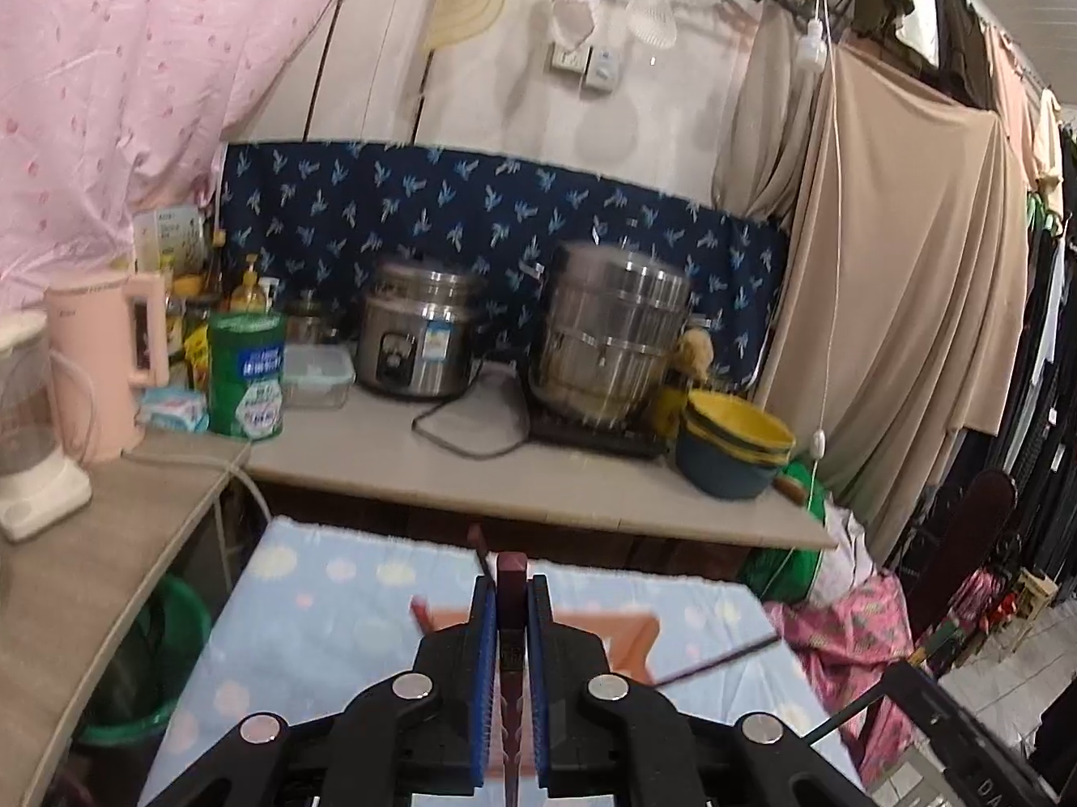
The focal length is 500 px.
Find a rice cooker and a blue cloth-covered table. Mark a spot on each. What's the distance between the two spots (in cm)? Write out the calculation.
Rice cooker: pixel (421, 340), depth ≈ 89.7 cm
Blue cloth-covered table: pixel (316, 664), depth ≈ 41.5 cm
Gap across the image ≈ 41.4 cm
Depth gap = 89.7 - 41.5 = 48.2 cm
Total distance = √(gap across the image² + depth gap²) = √(41.4² + 48.2²) = 63.5 cm
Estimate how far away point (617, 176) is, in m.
1.131
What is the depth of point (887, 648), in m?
0.797
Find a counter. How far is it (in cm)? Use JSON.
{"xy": [510, 486], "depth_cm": 76.7}
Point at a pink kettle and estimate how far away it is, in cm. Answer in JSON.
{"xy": [105, 364], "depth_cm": 47.6}
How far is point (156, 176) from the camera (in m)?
0.712
